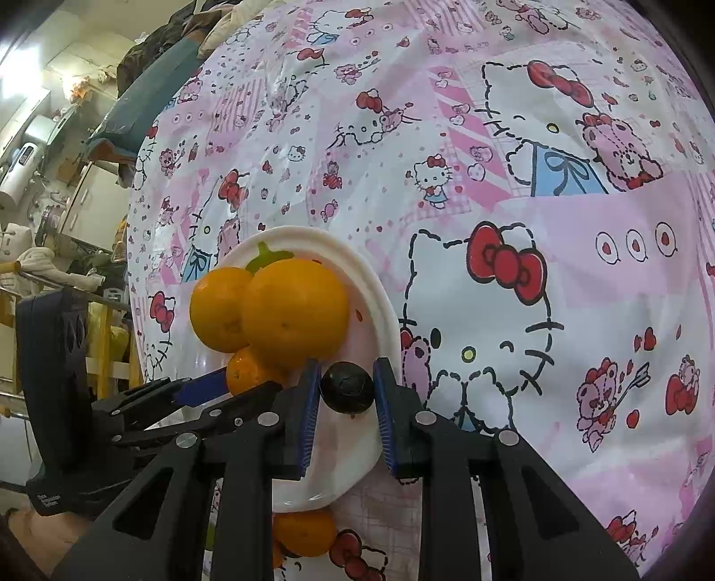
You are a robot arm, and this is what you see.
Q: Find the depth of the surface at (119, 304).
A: 109.3cm
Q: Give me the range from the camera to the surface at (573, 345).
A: 8.9cm
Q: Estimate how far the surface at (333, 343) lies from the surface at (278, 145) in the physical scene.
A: 19.2cm
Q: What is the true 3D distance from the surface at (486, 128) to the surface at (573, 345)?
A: 13.9cm
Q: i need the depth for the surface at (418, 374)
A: 13.0cm
